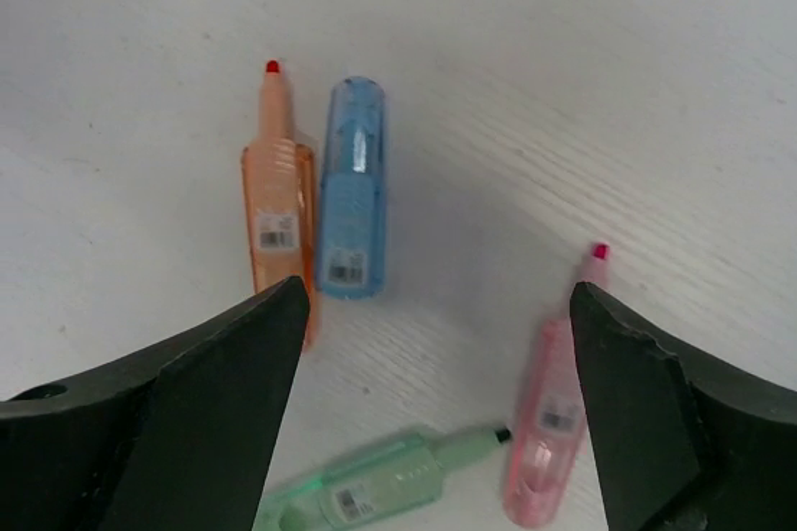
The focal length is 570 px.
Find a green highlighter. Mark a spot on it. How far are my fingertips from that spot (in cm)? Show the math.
Where the fingertips would meet: pixel (436, 295), depth ≈ 14.9 cm
Green highlighter: pixel (392, 477), depth ≈ 22.2 cm
Forward = object depth - fingertip depth = 22.2 - 14.9 = 7.3 cm
Right of the fingertips ≈ -2.1 cm
Down from the fingertips ≈ 8.0 cm
Distance = √(forward² + right² + down²) = √(7.3² + (-2.1)² + 8.0²) = 11.0 cm
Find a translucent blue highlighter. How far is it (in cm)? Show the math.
Position in the image: (353, 184)
Edges: (350, 78), (350, 298)
Apparent size = 298 - 78 = 220 px
Real size ≈ 8.4 cm
Distance = focal length · real size / apparent size = 570 · 8.4 / 220 = 21.8 cm
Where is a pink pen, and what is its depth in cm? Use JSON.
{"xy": [551, 418], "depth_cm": 21.5}
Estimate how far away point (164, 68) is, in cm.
22.7
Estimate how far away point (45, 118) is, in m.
0.231
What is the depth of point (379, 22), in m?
0.222
